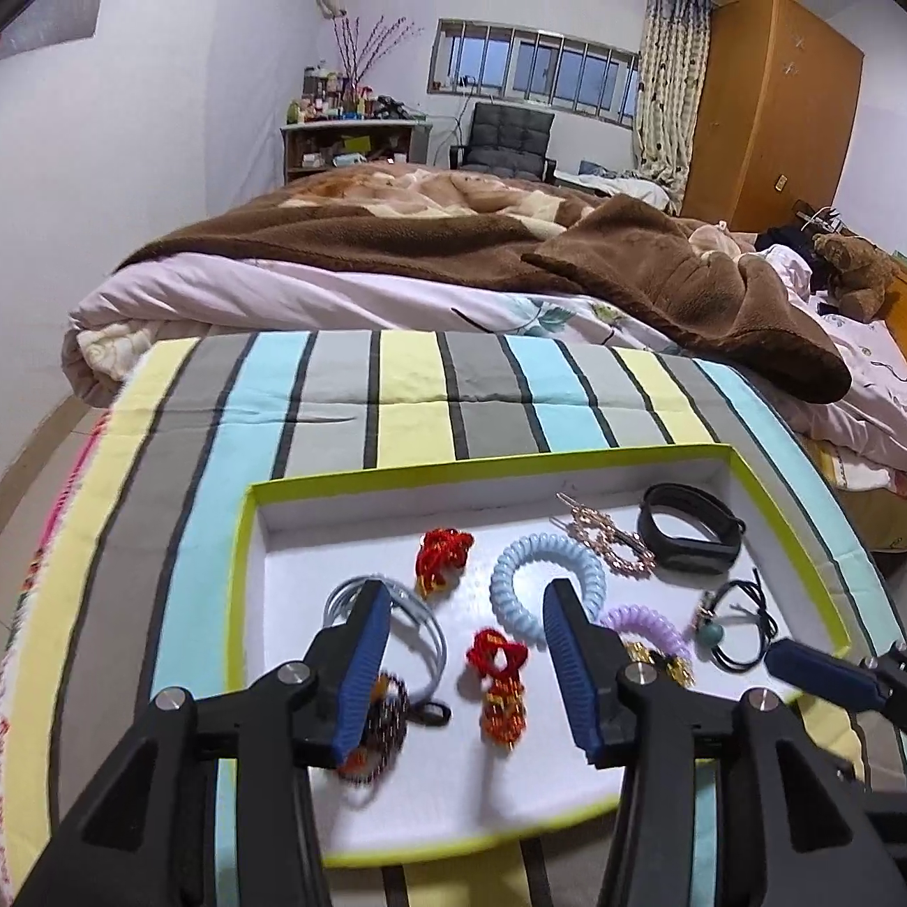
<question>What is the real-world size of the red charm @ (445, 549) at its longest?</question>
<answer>about 0.029 meters</answer>
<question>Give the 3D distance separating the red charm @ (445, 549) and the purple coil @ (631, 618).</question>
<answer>about 0.091 meters</answer>
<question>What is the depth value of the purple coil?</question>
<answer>about 0.178 meters</answer>
